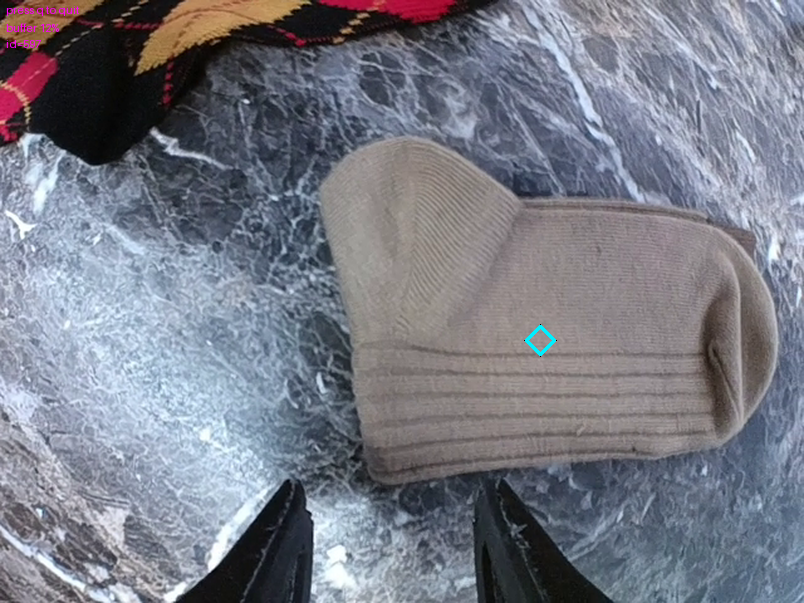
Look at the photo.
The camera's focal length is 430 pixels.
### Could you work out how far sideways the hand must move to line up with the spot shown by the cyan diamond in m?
0.042 to the right

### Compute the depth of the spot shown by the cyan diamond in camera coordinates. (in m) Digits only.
0.116

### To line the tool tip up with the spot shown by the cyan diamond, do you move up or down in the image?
up

